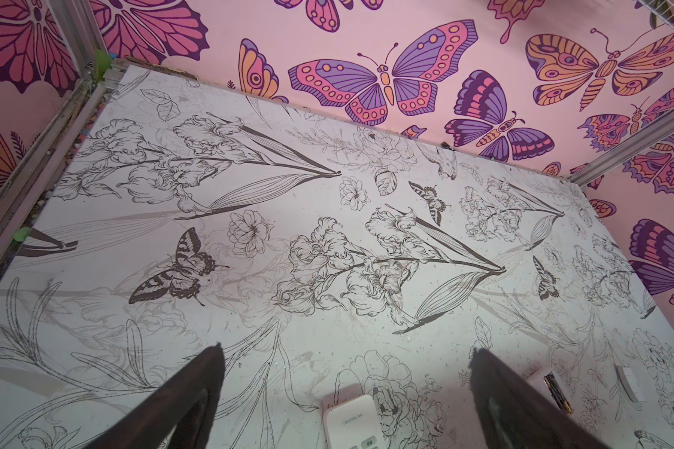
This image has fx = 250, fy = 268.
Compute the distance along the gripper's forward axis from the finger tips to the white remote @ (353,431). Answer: Around 71 mm.
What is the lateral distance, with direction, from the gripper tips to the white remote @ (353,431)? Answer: 10 mm right.
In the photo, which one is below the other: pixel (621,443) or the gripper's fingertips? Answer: Pixel (621,443).
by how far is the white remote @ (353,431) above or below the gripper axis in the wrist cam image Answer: 194 mm down.
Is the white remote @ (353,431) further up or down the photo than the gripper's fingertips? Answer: Down.
